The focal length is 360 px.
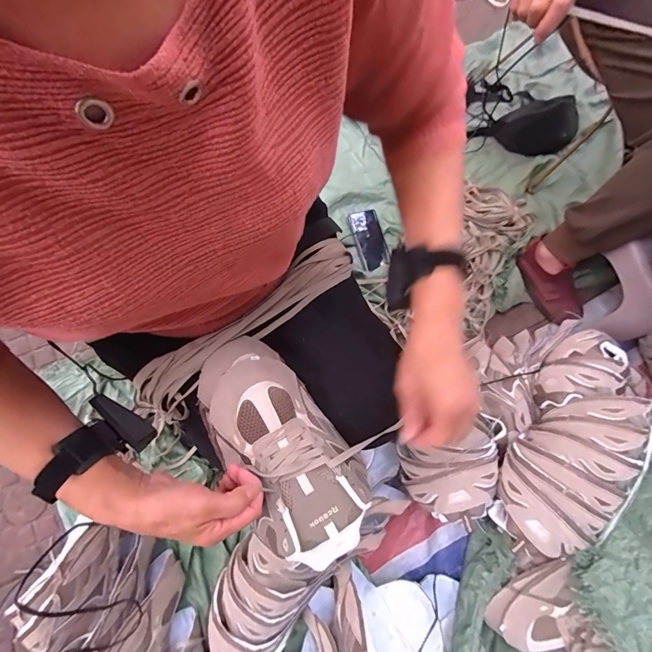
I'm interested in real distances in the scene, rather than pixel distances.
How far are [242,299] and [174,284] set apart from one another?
0.537ft

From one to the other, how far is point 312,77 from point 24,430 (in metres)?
0.36

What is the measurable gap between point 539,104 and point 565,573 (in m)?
1.12

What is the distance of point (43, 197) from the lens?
0.18 m

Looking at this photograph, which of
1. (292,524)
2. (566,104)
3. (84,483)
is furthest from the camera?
(566,104)

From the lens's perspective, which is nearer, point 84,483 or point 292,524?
point 84,483

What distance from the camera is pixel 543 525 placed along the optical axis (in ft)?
1.84

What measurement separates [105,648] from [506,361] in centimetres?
85.1

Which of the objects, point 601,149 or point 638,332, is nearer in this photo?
point 638,332

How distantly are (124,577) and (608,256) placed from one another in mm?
1152

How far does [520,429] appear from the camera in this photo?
0.69 metres

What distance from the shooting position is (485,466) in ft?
2.09

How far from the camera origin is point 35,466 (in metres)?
0.31

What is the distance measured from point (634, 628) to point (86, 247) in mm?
768

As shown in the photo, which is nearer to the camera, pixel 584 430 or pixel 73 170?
pixel 73 170

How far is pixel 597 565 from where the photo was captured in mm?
535

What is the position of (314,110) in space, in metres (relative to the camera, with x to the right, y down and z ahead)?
(-0.007, -0.138, 0.232)

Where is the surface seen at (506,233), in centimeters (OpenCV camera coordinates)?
(43.6, -22.4, 87.5)

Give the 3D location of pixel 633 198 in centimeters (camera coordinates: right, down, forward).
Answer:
(60.4, -25.0, 71.1)

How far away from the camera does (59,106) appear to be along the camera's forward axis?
0.501ft

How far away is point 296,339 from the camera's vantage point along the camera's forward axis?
456mm

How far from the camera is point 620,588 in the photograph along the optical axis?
1.682ft

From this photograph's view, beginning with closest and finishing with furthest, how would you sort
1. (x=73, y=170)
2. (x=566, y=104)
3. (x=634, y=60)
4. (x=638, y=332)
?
(x=73, y=170), (x=634, y=60), (x=638, y=332), (x=566, y=104)
